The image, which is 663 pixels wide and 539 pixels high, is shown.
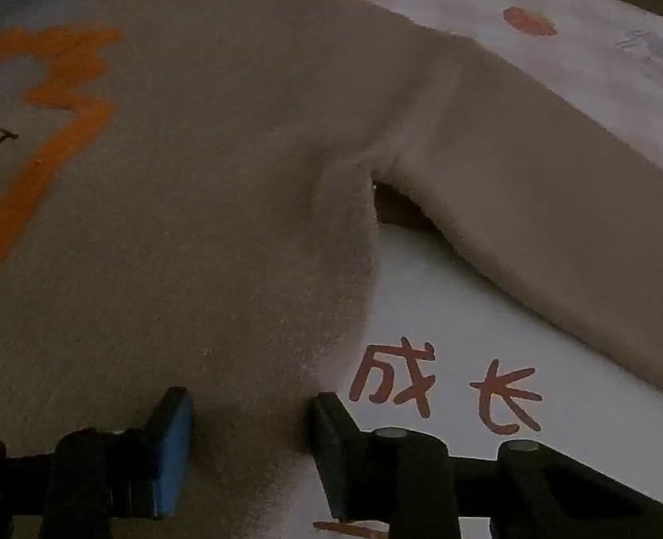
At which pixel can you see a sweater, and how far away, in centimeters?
[187,178], 21.4 centimeters

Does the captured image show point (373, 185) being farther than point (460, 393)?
Yes

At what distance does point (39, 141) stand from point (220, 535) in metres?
0.175

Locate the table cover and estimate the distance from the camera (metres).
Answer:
(443, 387), 0.183 metres

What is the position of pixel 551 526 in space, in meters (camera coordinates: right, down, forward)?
(0.028, 0.032, 0.067)

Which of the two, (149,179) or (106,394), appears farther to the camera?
(149,179)

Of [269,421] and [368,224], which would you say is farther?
[368,224]

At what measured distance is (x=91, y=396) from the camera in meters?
0.157

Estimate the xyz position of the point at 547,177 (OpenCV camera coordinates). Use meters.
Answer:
(0.092, -0.038, 0.238)

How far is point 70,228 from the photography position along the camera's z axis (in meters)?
0.193

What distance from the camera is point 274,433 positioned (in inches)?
5.81

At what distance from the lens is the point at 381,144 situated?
0.751 feet

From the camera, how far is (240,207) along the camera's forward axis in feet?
0.681

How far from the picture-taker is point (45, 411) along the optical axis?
15.1 cm

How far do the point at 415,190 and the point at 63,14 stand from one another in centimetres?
22.2

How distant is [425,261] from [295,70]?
11.4 cm

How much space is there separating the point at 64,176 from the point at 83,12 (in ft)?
0.455

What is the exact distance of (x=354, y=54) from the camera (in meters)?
0.279

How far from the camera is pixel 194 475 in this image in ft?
0.445
